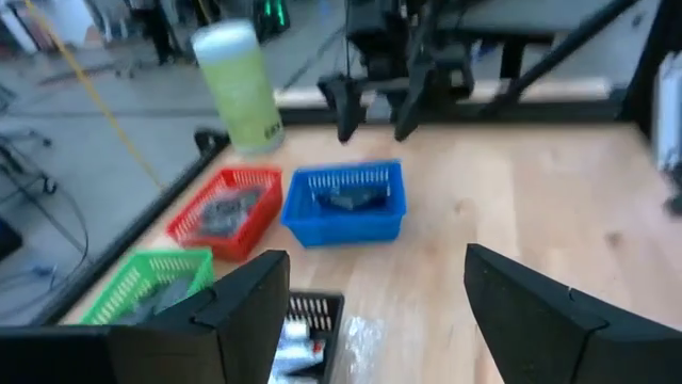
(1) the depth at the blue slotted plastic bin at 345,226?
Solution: 41.3cm
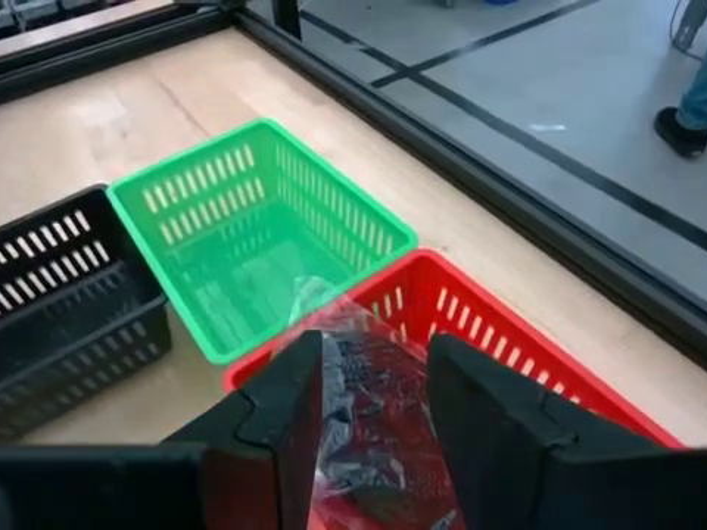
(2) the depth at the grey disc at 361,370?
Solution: 18.9cm
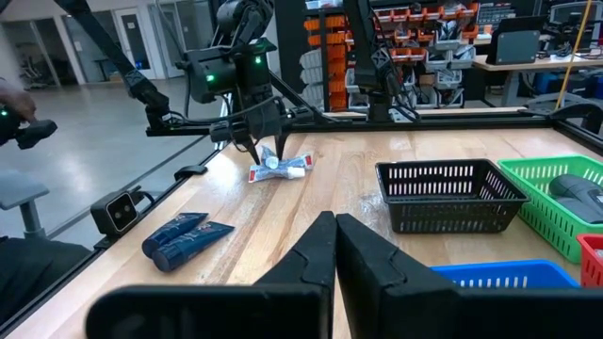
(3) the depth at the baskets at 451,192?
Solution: 43.8cm
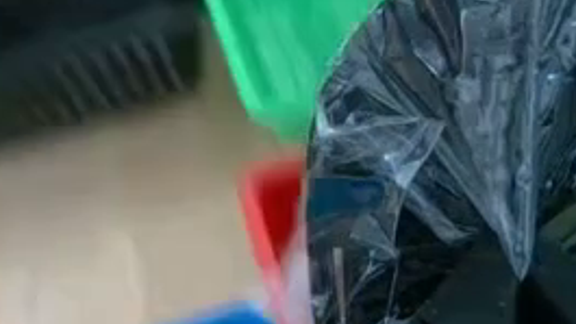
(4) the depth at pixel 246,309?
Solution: 18.3cm
